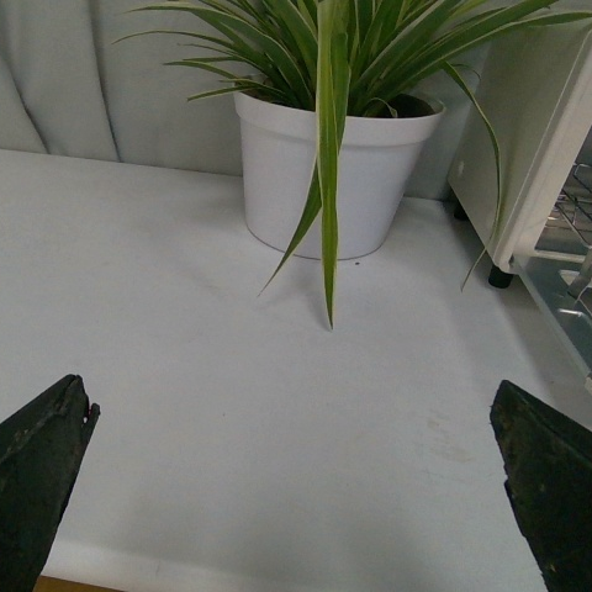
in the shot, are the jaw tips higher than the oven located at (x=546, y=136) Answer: No.
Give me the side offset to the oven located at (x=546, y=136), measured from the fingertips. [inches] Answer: Right: 8.3 inches.
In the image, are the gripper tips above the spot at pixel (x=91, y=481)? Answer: Yes.
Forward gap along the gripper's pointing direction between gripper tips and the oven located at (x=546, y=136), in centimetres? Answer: ~28.0 centimetres.
